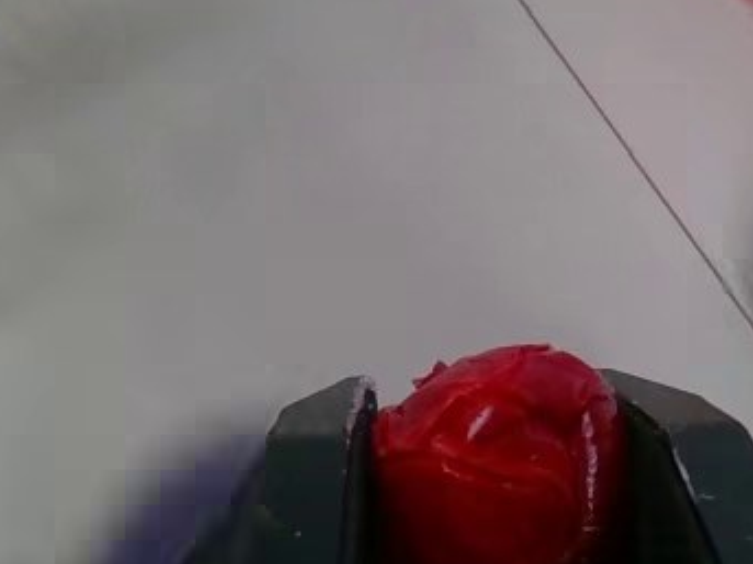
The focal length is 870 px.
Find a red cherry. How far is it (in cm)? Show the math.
Location: (501, 461)
Endpoints: (378, 494), (617, 494)
Apparent size = 617 - 378 = 239 px
Real size ≈ 2.1 cm
Depth = focal length * real size / apparent size = 870 * 2.1 / 239 = 7.6 cm
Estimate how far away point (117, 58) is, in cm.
24.3
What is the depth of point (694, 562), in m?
0.064
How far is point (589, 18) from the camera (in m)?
0.309
